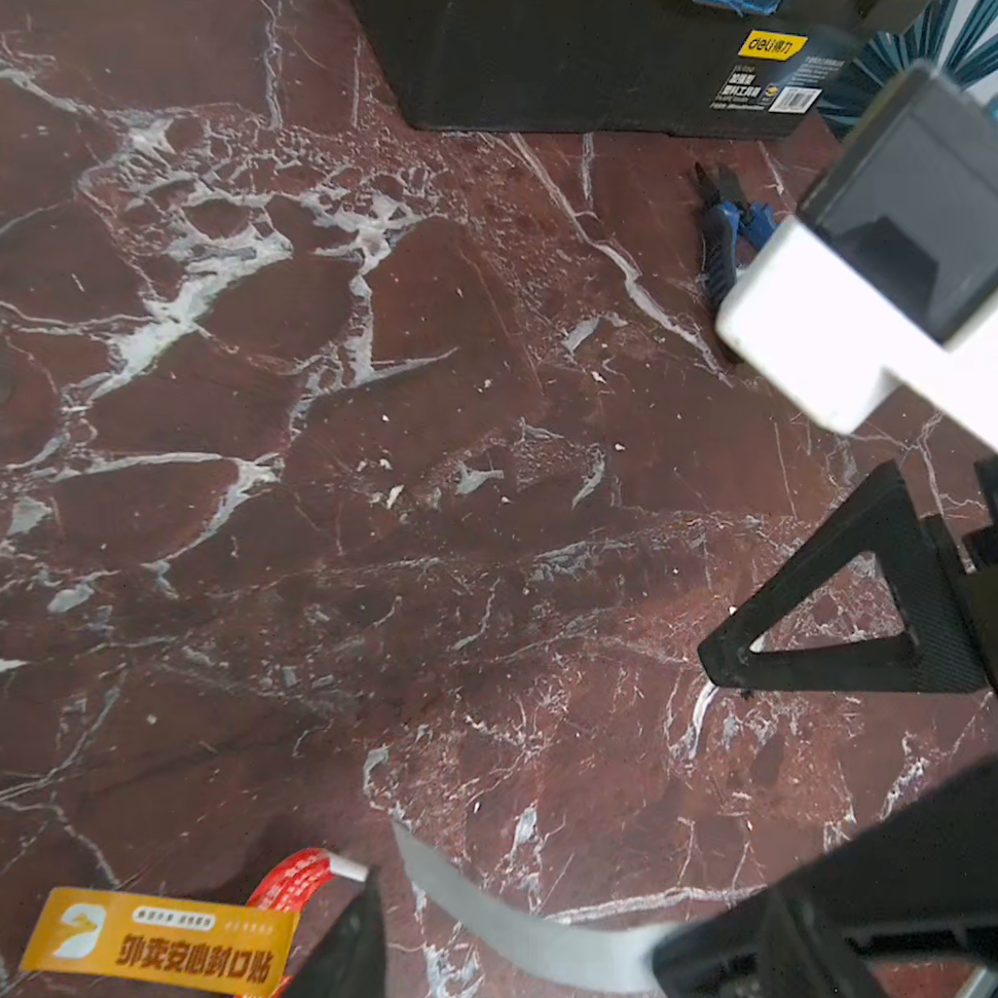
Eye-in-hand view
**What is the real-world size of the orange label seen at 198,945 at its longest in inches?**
2.8

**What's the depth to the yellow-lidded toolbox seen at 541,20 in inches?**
13.6

